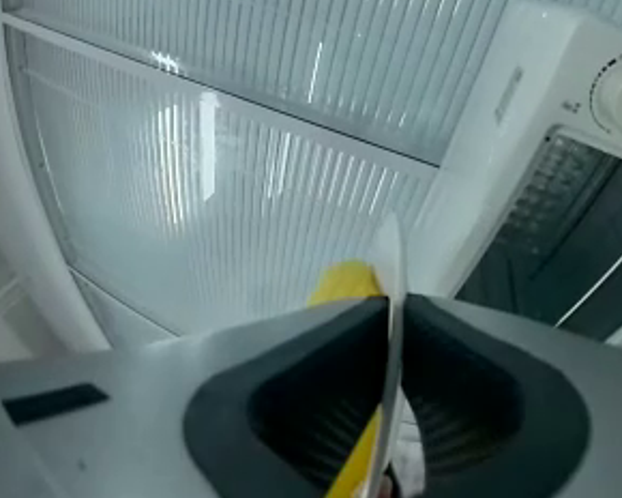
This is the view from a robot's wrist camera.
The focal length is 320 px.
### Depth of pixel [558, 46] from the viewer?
Approx. 13 centimeters

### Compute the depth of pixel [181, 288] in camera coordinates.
Approx. 110 centimeters

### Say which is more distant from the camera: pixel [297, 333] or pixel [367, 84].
Pixel [367, 84]

